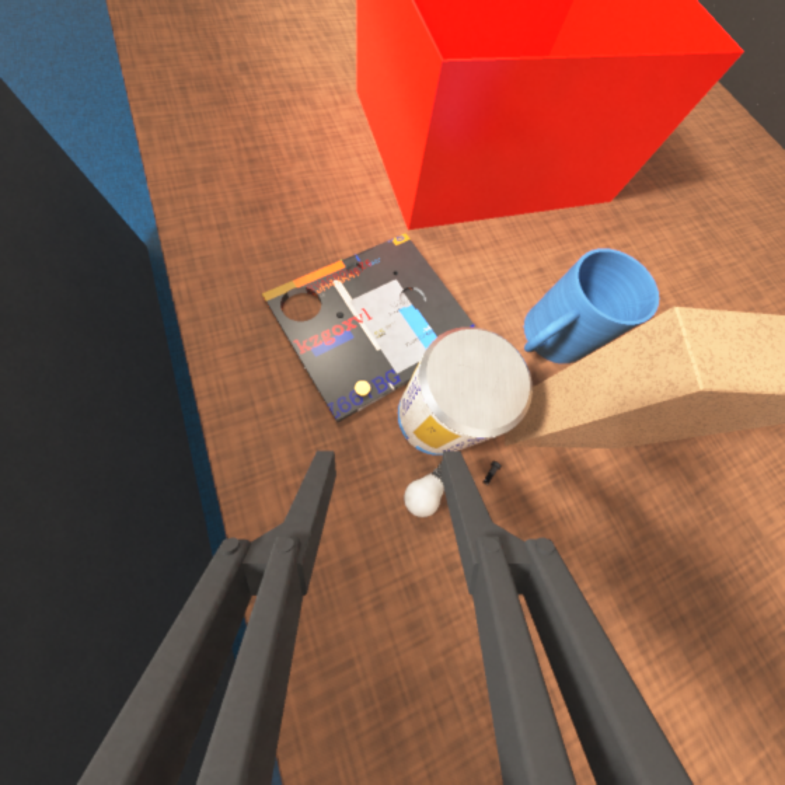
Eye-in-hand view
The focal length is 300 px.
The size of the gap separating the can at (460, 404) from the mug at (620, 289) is 62 millimeters.
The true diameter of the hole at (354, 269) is 17 millimeters.
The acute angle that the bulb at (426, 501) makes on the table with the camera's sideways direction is 45 deg.
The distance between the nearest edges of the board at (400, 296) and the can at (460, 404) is 5 millimeters.
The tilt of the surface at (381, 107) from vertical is 0 deg.
